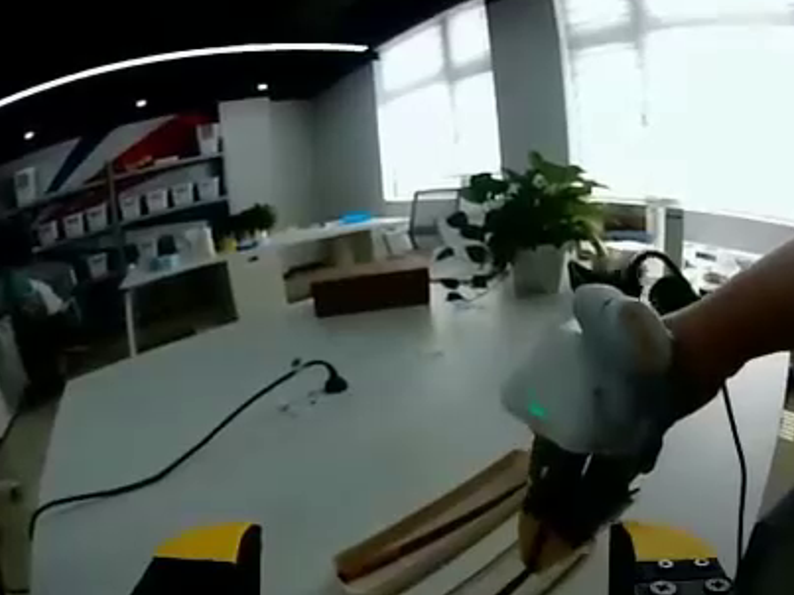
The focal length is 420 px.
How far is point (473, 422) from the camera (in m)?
0.542
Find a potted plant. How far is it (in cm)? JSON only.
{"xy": [540, 213], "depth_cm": 101.6}
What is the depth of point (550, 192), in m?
1.003
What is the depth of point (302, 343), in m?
0.873
